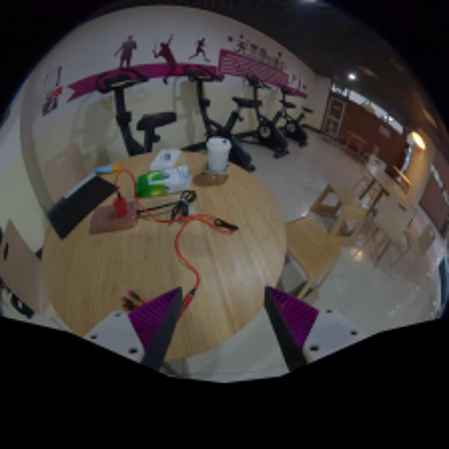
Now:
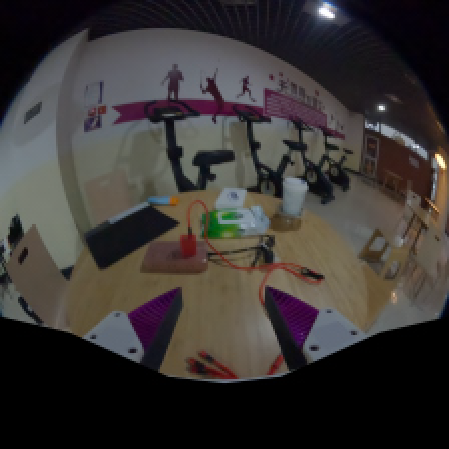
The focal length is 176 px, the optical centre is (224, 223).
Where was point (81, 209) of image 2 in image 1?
[43, 189]
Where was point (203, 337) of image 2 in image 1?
[132, 280]
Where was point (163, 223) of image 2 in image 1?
[106, 189]
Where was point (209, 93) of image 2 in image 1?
[161, 57]
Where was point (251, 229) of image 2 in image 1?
[176, 187]
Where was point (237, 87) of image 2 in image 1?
[191, 49]
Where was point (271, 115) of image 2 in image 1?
[225, 73]
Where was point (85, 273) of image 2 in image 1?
[51, 247]
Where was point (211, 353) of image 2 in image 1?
[137, 293]
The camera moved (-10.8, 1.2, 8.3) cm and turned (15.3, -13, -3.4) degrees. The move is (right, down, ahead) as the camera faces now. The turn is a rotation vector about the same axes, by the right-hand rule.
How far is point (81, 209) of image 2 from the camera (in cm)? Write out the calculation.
Match in image 1: (43, 189)
Lens distortion: too large to triangulate
Depth: about 148.7 cm
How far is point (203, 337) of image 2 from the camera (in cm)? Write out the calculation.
Match in image 1: (132, 280)
Lens distortion: too large to triangulate
Depth: about 26.6 cm
